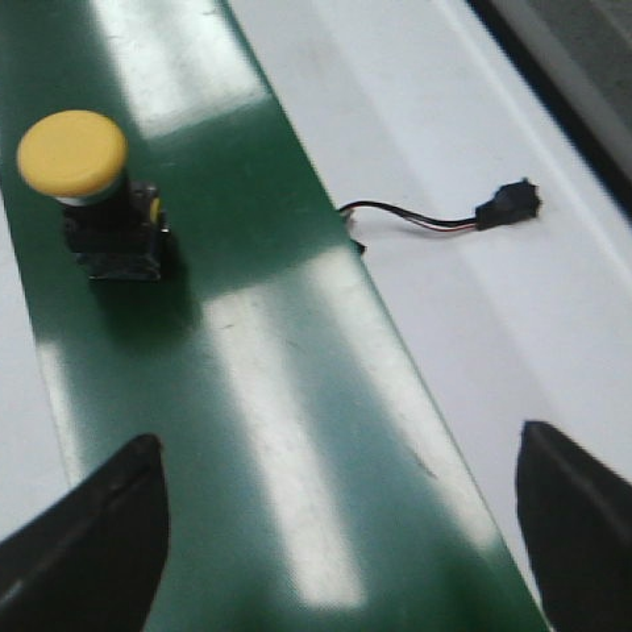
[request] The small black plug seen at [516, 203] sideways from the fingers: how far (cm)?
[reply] Maybe 10.1 centimeters to the right.
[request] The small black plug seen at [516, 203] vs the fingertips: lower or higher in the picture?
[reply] The small black plug seen at [516, 203] is higher in the picture.
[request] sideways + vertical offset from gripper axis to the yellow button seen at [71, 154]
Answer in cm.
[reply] Go 9.0 centimeters to the left and 4.1 centimeters up.
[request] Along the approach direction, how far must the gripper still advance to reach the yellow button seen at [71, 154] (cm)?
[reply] That'd be 11.8 centimeters.
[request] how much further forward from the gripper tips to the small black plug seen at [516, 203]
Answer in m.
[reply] Roughly 0.281 meters ahead of the tips.
